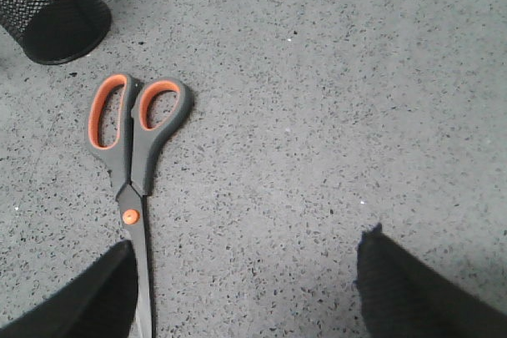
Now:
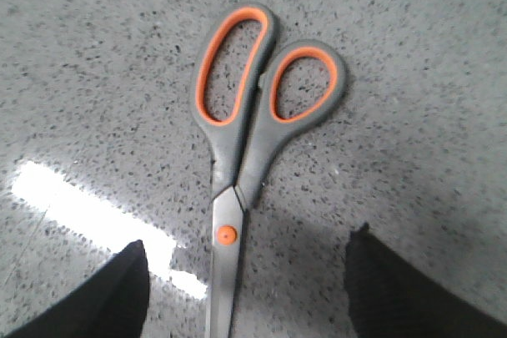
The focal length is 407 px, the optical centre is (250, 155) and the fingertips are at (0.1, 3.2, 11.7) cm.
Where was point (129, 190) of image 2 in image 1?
[57, 220]
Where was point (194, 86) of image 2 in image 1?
[88, 132]
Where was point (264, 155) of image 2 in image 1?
[145, 154]
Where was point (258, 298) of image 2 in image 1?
[169, 255]
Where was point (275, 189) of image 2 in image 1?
[163, 177]
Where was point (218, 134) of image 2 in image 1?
[110, 154]
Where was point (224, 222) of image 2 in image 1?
[128, 209]
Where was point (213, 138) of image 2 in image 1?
[106, 157]
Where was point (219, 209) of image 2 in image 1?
[122, 202]
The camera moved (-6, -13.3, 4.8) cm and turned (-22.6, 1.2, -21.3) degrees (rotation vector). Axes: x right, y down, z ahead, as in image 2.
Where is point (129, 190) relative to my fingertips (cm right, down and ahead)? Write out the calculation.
Match in image 1: (57, 220)
Lens distortion: small
Corrected for the turn = (57, 220) rotated by (22.6, -1.2, 21.3) degrees = (56, -22)
Parallax in y = -22 − 190 = -212 px
Pixels from centre = -22 − 155 = -177 px
Depth = (focal length × move down − pixels from centre × move ahead) / parallax = (407 × (-13.3) − (-177) × 4.8) / (-212) = (-5413.1 − (-849.6)) / (-212) = -4563.5 / (-212) = 21.5 cm
Right of the camera = (x − centre x) × depth / focal length = (129 − 250) × 21.5 / 407 = -6.4 cm
Down from the camera = (y − centre y) × depth / focal length = (190 − 155) × 21.5 / 407 = 1.8 cm
Offset = (right, down, depth) − fingertips = (-6.4, 1.8, 21.5) − (0.1, 3.2, 11.7) = (-6.5, -1.4, 9.8) cm
Between the fingers? no
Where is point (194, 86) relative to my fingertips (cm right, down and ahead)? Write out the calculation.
Match in image 1: (88, 132)
Lens distortion: small
Corrected for the turn = (88, 132) rotated by (22.6, -1.2, 21.3) degrees = (109, -111)
Parallax in y = -111 − 86 = -197 px
Pixels from centre = -111 − 155 = -266 px
Depth = (focal length × move down − pixels from centre × move ahead) / parallax = (407 × (-13.3) − (-266) × 4.8) / (-197) = (-5413.1 − (-1276.8)) / (-197) = -4136.3 / (-197) = 21.0 cm
Right of the camera = (x − centre x) × depth / focal length = (194 − 250) × 21.0 / 407 = -2.9 cm
Down from the camera = (y − centre y) × depth / focal length = (86 − 155) × 21.0 / 407 = -3.6 cm
Offset = (right, down, depth) − fingertips = (-2.9, -3.6, 21.0) − (0.1, 3.2, 11.7) = (-3.0, -6.8, 9.3) cm
Between the fingers? no
